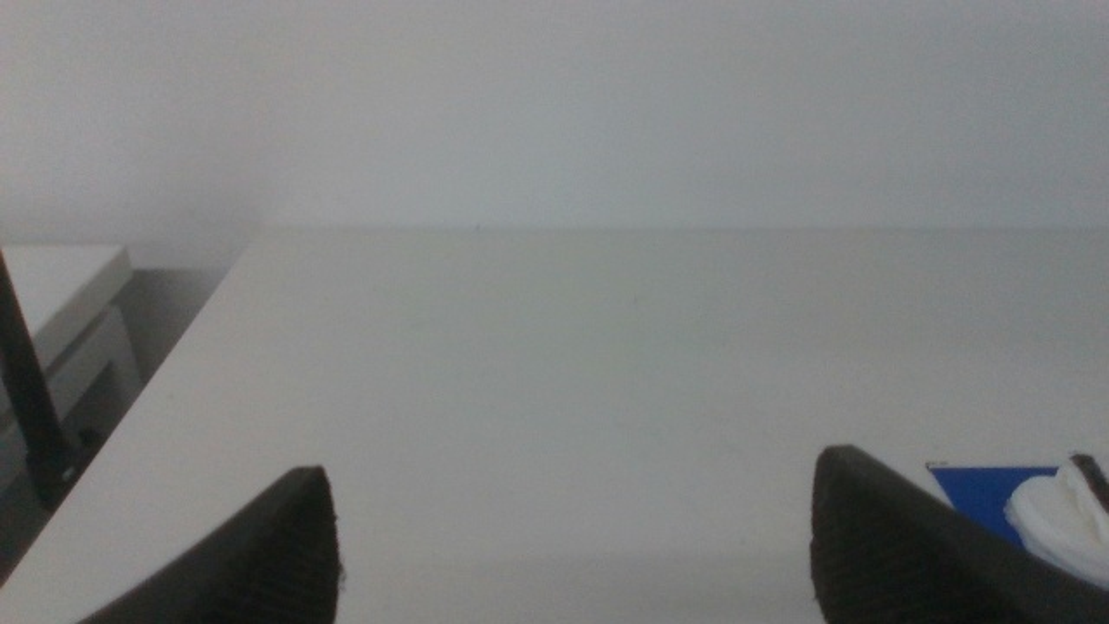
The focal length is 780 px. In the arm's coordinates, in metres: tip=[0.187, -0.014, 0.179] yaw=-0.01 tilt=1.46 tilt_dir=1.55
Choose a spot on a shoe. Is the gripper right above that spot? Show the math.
Shoe: pixel (1071, 519)
Spot straight below the gripper: below the image
Offset right in the image ≈ 0.227 m
Offset up in the image ≈ 0.168 m
Image right, in the arm's axes = (cos(yaw), sin(yaw)) = (cos(-0.01), sin(-0.01)) = (1.000, -0.010)
Image up, in the arm's axes = (-sin(yaw), cos(yaw)) = (0.010, 1.000)
Move = offset right × image right + offset up × image up = 0.227 × (1.000, -0.010) + 0.168 × (0.010, 1.000) = (0.229, 0.166) m
New position = tip + move = (0.187, -0.014) + (0.229, 0.166) = (0.416, 0.152) m
Distance to move = √(0.229² + 0.166²) = 0.283 m
Lined up (within 0.02 m)? 0.283 ≥ 0.02, so no
